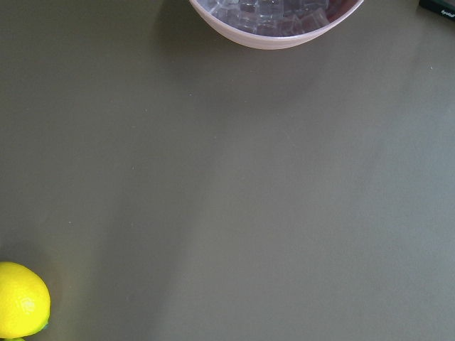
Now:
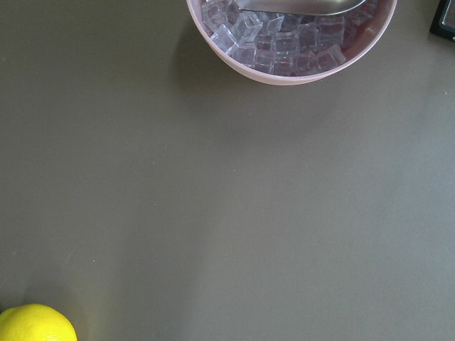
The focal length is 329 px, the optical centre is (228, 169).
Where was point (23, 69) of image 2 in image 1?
[1, 25]
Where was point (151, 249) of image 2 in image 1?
[128, 213]
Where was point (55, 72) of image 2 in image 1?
[34, 29]
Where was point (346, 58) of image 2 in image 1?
[330, 21]
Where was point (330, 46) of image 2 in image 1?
[314, 10]
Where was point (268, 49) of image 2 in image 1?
[252, 11]
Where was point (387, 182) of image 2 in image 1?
[367, 155]
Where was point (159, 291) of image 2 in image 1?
[135, 255]
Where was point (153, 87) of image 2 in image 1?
[135, 48]
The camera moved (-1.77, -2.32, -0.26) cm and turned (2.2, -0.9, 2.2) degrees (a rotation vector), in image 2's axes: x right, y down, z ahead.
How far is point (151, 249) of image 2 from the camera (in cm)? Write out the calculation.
Match in image 1: (128, 213)
Lens distortion: small
With the camera's turn undone = (128, 213) rotated by (-2.2, 0.9, -2.2) degrees = (135, 229)
Parallax in y = 229 - 249 = -20 px
Pixels from centre = 229 - 169 = 60 px
Depth = (focal length × move down - pixels from centre × move ahead) / parallax = (329 × (-2.32) - 60 × (-0.26)) / (-20) = (-763.28 - (-15.6)) / (-20) = -747.68 / (-20) = 37.4 cm
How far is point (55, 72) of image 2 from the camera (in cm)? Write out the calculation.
Match in image 1: (34, 29)
Lens distortion: small
With the camera's turn undone = (34, 29) rotated by (-2.2, 0.9, -2.2) degrees = (39, 52)
Parallax in y = 52 - 72 = -20 px
Pixels from centre = 52 - 169 = -117 px
Depth = (focal length × move down - pixels from centre × move ahead) / parallax = (329 × (-2.32) - (-117) × (-0.26)) / (-20) = (-763.28 - 30.42) / (-20) = -793.7 / (-20) = 39.7 cm
